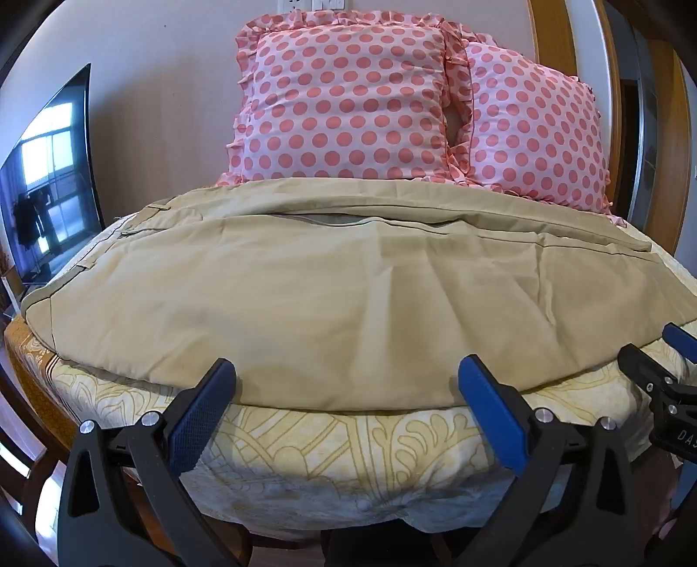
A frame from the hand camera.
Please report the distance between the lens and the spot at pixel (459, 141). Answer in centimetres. 49.5 cm
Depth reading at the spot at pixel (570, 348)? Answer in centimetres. 11.0 cm
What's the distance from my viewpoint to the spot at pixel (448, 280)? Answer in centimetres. 17.0 cm
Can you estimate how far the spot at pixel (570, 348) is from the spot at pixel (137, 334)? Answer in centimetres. 25.4 cm
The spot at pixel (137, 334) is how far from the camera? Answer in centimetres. 12.5 cm
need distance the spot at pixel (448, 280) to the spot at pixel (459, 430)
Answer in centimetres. 10.4 cm
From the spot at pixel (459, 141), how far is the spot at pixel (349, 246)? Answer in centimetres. 47.4 cm
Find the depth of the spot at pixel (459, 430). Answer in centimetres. 8.8 cm
